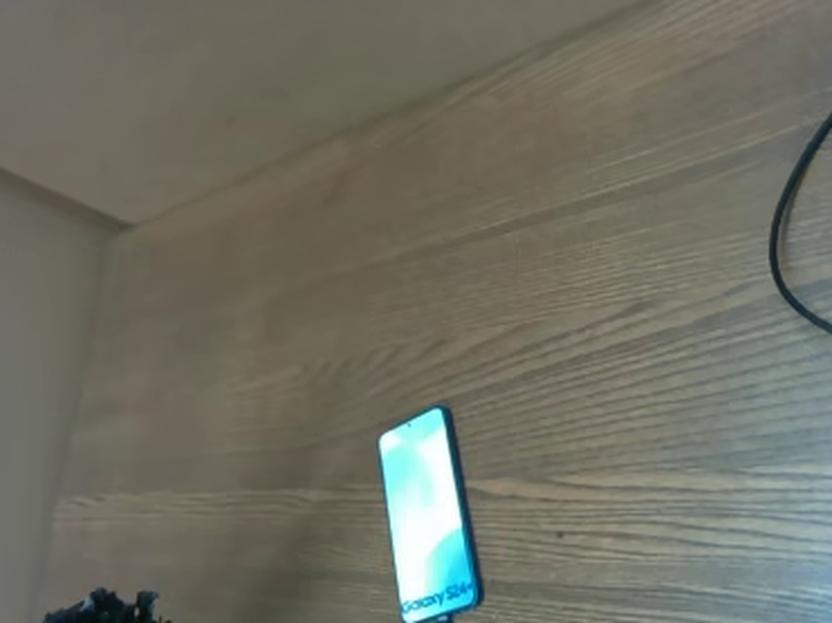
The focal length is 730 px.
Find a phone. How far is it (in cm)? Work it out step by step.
Location: (436, 570)
Endpoints: (410, 420), (443, 614)
Apparent span = sqrt((443 - 410)^2 + (614 - 420)^2) = 197 px
Real span: about 15.5 cm
Depth = focal length * real span / apparent span = 730 * 15.5 / 197 = 57.4 cm
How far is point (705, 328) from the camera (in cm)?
47.9
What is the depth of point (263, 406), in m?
0.736
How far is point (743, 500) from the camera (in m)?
0.436
